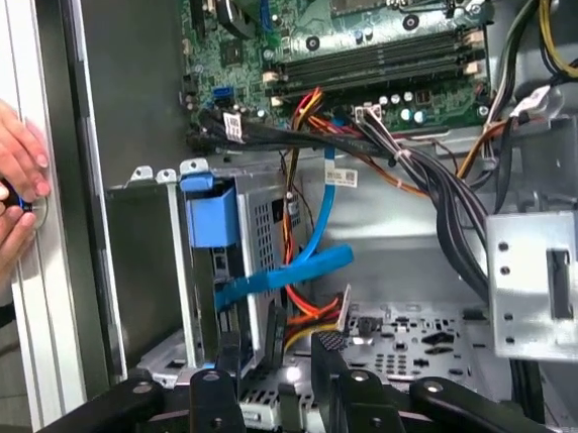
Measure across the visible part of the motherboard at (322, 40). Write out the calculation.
Actual span: about 24.0 cm
Edges: (183, 40), (483, 40)
Span in the image = 483 - 183 = 300 px
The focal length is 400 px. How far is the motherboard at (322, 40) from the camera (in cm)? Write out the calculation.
Distance from the camera = focal length * actual span / span in the image = 400 * 24.0 / 300 = 32.0 cm
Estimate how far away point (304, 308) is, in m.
0.26
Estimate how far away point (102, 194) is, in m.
0.23
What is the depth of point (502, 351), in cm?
16.8
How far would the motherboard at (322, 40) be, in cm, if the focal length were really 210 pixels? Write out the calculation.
Distance from the camera = focal length * actual span / span in the image = 210 * 24.0 / 300 = 16.8 cm
